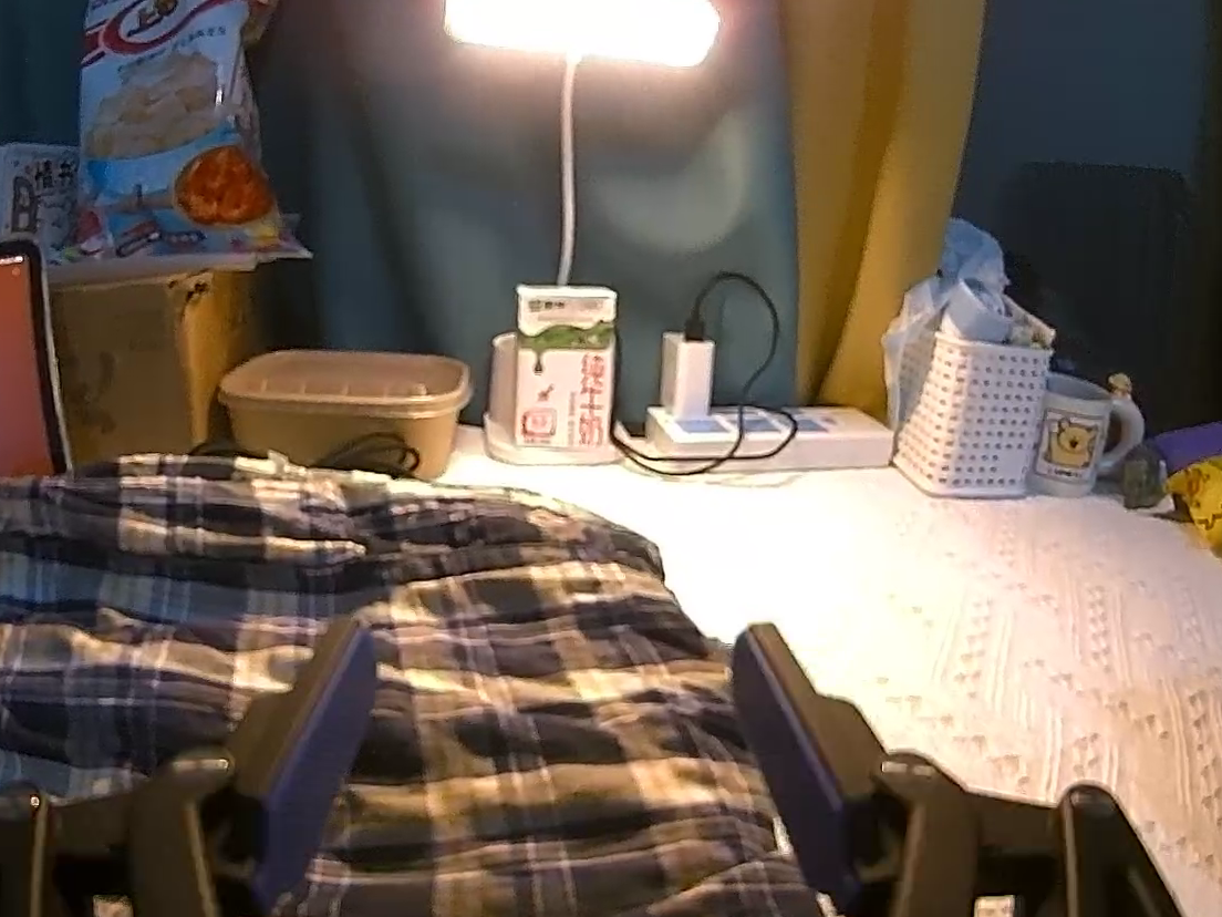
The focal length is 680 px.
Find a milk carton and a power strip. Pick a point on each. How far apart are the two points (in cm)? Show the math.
Milk carton: at (561, 329), depth: about 43.9 cm
Power strip: at (831, 434), depth: about 47.6 cm
Offset in the image plane: about 21.3 cm
Depth offset = 47.6 - 43.9 = 3.7 cm
Distance = sqrt(offset in the image plane^2 + depth offset^2) = sqrt(21.3^2 + 3.7^2) = 21.6 cm
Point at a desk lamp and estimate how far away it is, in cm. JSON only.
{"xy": [567, 9], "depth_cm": 32.0}
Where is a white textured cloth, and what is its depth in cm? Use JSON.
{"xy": [1041, 645], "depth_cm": 27.0}
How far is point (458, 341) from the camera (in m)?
0.511
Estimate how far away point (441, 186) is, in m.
0.452
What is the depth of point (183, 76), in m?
0.379
